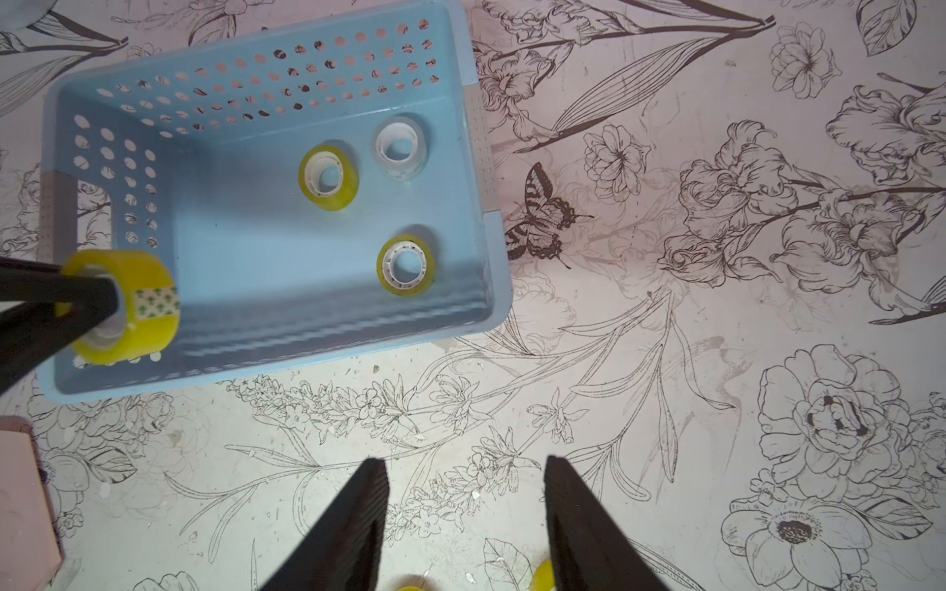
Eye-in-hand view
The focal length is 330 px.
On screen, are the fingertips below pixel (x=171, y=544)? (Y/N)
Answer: N
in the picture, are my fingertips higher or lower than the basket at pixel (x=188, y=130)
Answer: Lower
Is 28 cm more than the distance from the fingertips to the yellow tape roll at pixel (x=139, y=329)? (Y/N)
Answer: Y
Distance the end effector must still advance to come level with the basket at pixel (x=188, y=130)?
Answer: 25 cm
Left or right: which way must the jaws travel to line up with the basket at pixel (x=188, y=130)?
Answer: Left
